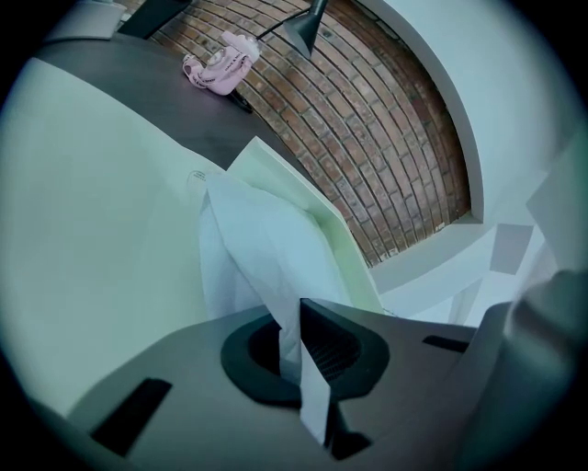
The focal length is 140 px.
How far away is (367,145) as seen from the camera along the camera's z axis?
45.3 centimetres

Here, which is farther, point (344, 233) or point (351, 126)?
point (351, 126)

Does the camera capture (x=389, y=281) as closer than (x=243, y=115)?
No

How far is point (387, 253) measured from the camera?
0.699 m

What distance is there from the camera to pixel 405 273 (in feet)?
1.904

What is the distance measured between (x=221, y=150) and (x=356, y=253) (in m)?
0.265

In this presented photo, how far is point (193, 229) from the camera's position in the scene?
8.8cm

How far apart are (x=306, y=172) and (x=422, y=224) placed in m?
0.645

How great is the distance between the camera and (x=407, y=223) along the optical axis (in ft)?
1.924

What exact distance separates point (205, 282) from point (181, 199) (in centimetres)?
6.5

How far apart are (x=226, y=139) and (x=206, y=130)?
3.7cm

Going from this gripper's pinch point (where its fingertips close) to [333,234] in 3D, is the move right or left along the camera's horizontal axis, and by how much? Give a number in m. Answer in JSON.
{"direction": "right", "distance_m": 0.065}

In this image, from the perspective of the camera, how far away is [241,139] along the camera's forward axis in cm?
22.3

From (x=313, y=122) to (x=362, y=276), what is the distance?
54.6 cm

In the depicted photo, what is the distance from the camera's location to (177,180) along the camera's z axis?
0.088 meters

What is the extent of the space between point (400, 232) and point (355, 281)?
594 mm

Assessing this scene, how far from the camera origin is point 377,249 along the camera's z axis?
69.6 cm

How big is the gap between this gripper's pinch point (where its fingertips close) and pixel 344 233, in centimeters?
16.3

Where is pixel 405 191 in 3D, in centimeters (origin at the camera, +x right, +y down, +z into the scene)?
(49.7, -19.1, 51.3)

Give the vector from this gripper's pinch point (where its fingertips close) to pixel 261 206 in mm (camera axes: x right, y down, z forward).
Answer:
(-46, -85, 43)

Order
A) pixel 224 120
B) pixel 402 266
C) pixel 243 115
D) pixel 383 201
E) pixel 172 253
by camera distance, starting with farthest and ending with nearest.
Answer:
pixel 402 266, pixel 383 201, pixel 243 115, pixel 224 120, pixel 172 253

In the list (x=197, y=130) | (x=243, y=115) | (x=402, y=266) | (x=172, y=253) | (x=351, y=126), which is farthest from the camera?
(x=402, y=266)

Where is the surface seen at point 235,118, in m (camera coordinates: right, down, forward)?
(-0.140, -0.274, 0.256)

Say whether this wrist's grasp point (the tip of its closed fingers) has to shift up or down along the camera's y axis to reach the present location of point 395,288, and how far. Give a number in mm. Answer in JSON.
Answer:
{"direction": "down", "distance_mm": 212}

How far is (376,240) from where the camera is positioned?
66.8cm

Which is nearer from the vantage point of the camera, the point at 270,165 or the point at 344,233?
the point at 270,165

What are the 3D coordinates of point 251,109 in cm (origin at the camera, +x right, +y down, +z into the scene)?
(-15.3, -43.7, 38.0)
